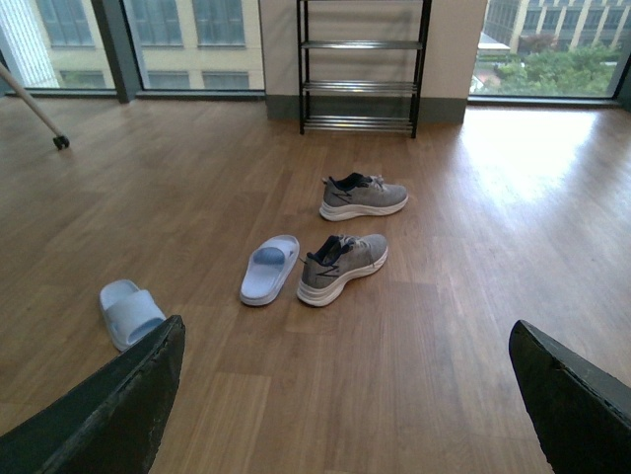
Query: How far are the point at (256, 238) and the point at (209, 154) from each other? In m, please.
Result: I get 0.693 metres.
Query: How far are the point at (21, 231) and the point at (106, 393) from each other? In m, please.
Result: I get 1.315 metres.
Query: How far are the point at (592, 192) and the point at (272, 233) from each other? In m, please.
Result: I get 1.075 metres.
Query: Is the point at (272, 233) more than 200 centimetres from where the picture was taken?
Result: no
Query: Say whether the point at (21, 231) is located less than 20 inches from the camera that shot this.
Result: no
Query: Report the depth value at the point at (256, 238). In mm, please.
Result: Estimated at 1069 millimetres.
